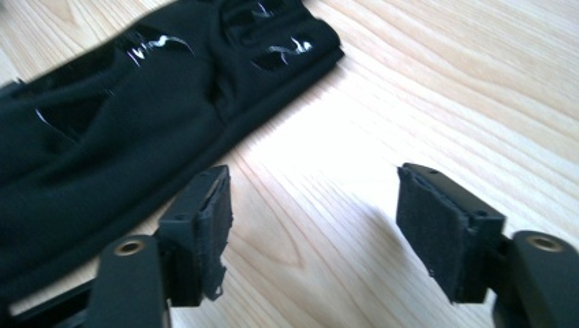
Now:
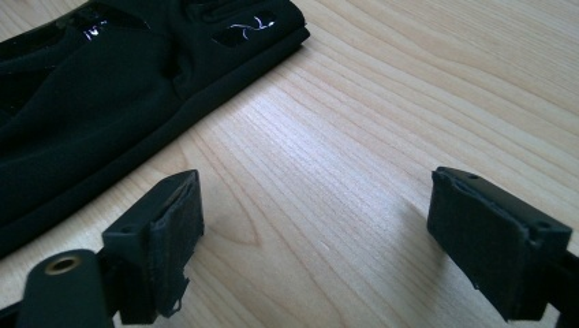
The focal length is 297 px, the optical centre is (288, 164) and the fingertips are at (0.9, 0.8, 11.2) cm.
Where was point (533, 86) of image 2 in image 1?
[569, 108]
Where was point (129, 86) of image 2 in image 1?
[176, 111]
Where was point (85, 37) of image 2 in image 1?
[133, 62]
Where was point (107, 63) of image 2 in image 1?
[155, 89]
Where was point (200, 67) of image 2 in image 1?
[241, 92]
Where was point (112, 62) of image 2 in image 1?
[160, 87]
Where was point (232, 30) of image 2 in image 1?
[272, 54]
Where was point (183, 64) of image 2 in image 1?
[225, 88]
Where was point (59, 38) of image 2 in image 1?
[110, 63]
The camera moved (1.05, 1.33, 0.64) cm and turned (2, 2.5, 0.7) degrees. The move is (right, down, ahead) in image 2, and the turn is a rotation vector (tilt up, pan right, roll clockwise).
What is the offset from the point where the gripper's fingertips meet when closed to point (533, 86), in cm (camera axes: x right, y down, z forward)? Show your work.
Same point in image 1: (569, 108)
Lens distortion: small
Without the rotation = (569, 108) rotated by (-2, -2.5, -0.7) degrees = (543, 117)
Disparity in y = 117 - 86 = 31 px
Pixels from centre = 117 - 164 = -47 px
Depth = (focal length * move down - pixels from centre * move ahead) / disparity = (297 * 1.33 - (-47) * 0.64) / 31 = (395.01 - (-30.08)) / 31 = 425.09 / 31 = 13.7 cm
Right of the camera = (x - centre x) * depth / focal length = (533 - 288) * 13.7 / 297 = 11.3 cm
Down from the camera = (y - centre y) * depth / focal length = (86 - 164) * 13.7 / 297 = -3.6 cm
From the fingertips = (right, down, depth) - fingertips = (11.3, -3.6, 13.7) - (0.9, 0.8, 11.2) = (10.4, -4.4, 2.5) cm
If I closed now, would that point be between the fingertips? no
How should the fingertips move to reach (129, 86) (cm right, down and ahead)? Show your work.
Same point in image 1: (176, 111)
Lens distortion: small
Without the rotation = (176, 111) rotated by (-2, -2.5, -0.7) degrees = (161, 122)
Disparity in y = 122 - 86 = 36 px
Pixels from centre = 122 - 164 = -42 px
Depth = (focal length * move down - pixels from centre * move ahead) / disparity = (297 * 1.33 - (-42) * 0.64) / 36 = (395.01 - (-26.88)) / 36 = 421.89 / 36 = 11.7 cm
Right of the camera = (x - centre x) * depth / focal length = (129 - 288) * 11.7 / 297 = -6.3 cm
Down from the camera = (y - centre y) * depth / focal length = (86 - 164) * 11.7 / 297 = -3.1 cm
From the fingertips = (right, down, depth) - fingertips = (-6.3, -3.1, 11.7) - (0.9, 0.8, 11.2) = (-7.2, -3.9, 0.5) cm
If I closed now, would that point be between the fingertips? no
